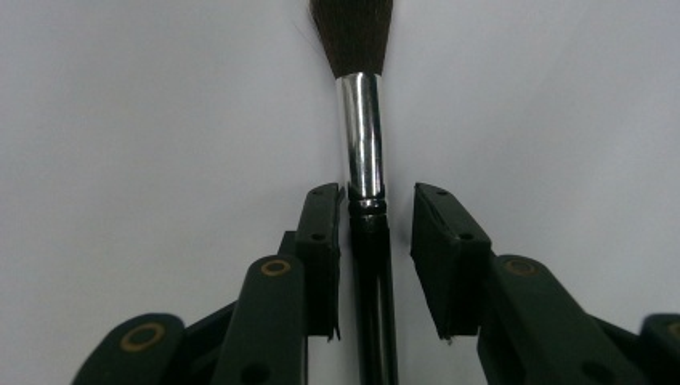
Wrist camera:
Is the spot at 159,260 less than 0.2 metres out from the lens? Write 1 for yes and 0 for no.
1
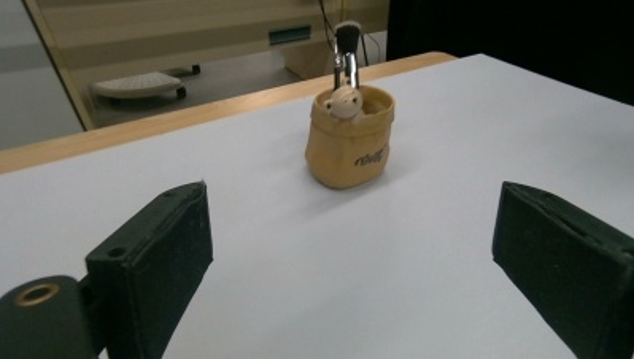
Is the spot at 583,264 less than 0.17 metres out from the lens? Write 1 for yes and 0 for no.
1
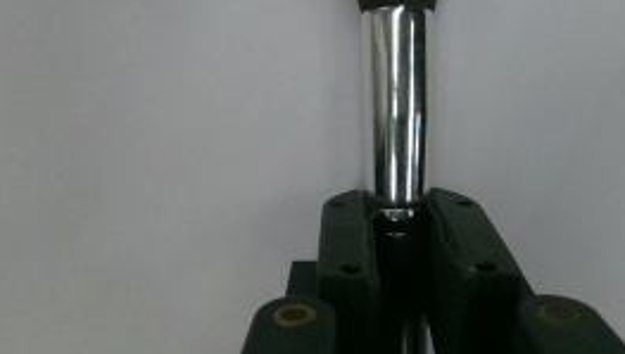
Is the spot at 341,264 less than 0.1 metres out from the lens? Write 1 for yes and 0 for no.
1
